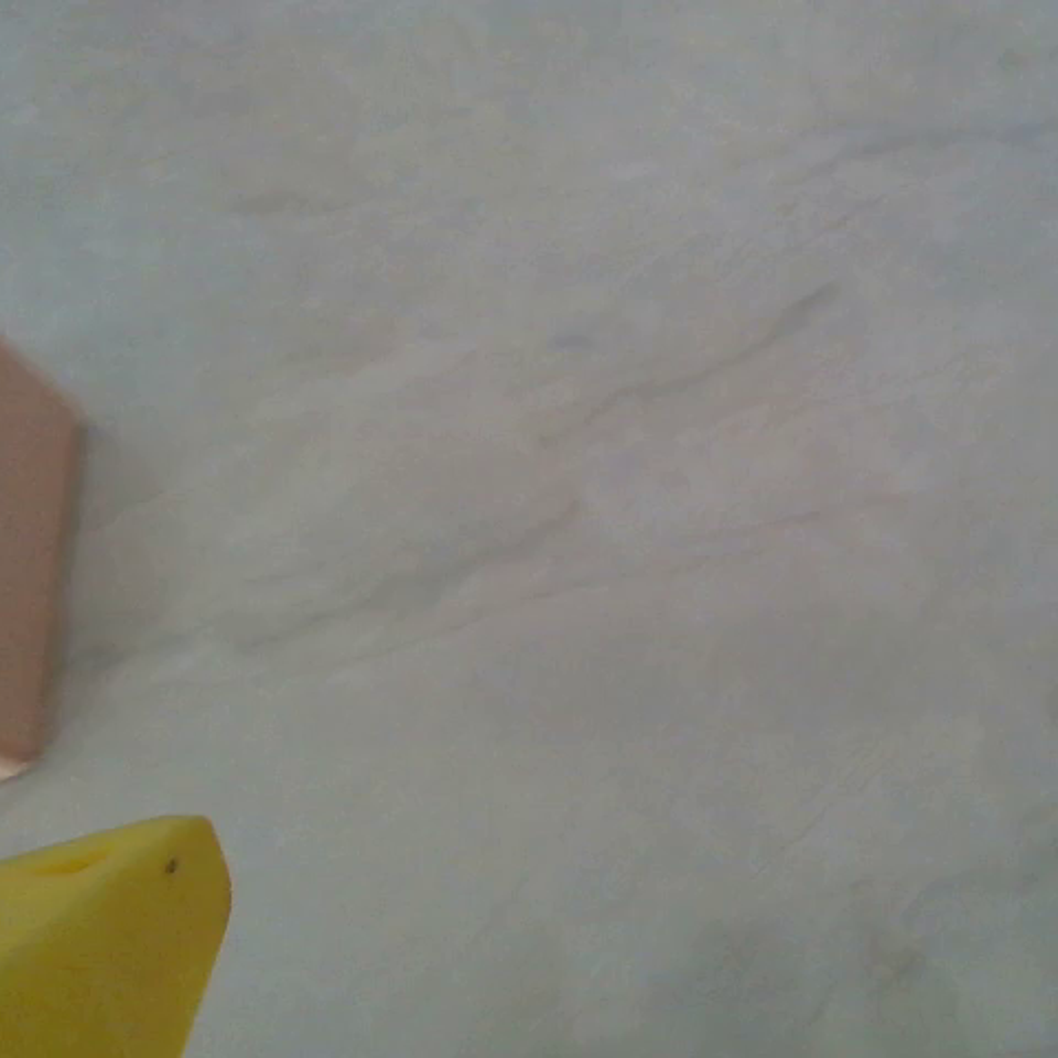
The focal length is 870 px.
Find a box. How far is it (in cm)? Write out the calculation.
Position in the image: (5, 565)
Endpoints: (15, 351), (15, 774)
Span in the image = 774 - 351 = 423 px
True span ≈ 10.7 cm
Distance from the camera = focal length · true span / span in the image = 870 · 10.7 / 423 = 22.0 cm
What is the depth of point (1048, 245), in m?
0.245
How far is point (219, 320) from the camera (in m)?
0.259
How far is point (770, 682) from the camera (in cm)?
19.3
